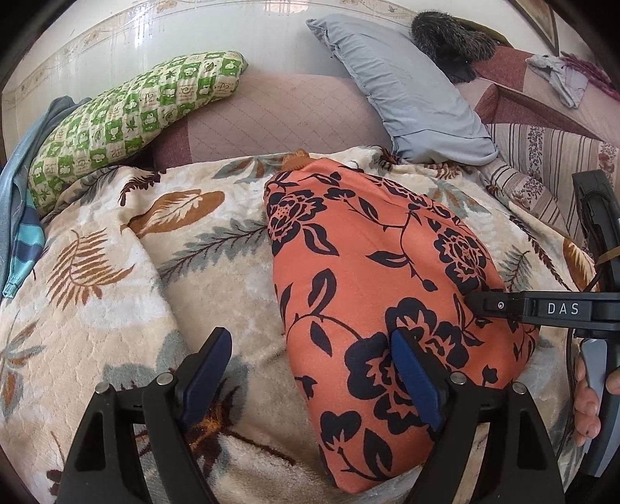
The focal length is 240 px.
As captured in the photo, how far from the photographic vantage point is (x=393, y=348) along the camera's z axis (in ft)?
0.337

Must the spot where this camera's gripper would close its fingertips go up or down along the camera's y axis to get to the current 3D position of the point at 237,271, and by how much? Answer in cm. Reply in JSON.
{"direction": "up", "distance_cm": 3.0}

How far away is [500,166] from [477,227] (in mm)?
356

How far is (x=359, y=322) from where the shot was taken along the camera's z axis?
114 millimetres

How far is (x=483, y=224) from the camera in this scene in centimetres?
32.8

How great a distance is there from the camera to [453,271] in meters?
0.159

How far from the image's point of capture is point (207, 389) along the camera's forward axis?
77 millimetres

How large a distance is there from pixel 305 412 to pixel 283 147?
47.9 cm

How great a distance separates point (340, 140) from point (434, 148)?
0.684ft

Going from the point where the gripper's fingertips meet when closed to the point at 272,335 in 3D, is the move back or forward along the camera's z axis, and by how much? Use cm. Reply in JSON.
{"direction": "forward", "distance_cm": 4.5}

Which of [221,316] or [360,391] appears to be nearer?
[360,391]

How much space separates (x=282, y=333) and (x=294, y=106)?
46.6 cm

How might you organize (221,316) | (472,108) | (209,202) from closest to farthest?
1. (221,316)
2. (209,202)
3. (472,108)

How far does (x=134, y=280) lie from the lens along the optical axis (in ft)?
0.619

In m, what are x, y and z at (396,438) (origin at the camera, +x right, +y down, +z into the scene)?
(0.038, 0.074, 0.078)

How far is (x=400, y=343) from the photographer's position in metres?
0.096

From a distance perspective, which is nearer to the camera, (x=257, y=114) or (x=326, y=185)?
(x=326, y=185)

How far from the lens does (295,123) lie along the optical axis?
0.438 metres

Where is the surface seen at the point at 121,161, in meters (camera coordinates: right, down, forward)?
(-0.366, -0.206, 0.322)

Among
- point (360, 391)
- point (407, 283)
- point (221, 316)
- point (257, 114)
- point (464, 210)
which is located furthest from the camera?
point (257, 114)

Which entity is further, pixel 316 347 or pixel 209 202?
pixel 209 202

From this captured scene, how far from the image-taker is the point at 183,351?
0.451 ft

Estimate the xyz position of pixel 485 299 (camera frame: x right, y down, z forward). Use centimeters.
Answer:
(13.2, 2.4, 14.1)

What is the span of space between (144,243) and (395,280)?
267 mm

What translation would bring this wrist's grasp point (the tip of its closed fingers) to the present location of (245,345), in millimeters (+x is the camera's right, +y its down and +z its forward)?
(-47, 24, 36)

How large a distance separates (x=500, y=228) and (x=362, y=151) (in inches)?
11.53

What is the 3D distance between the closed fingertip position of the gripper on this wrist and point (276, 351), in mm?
51
